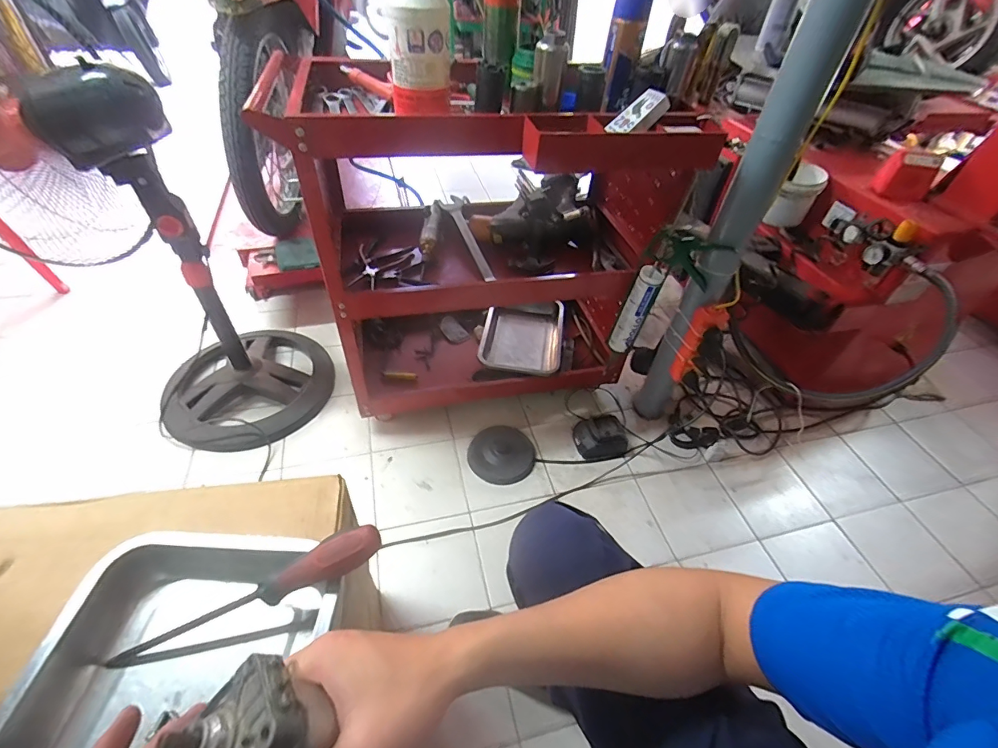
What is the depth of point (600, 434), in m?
1.076
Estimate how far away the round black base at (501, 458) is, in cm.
107.1
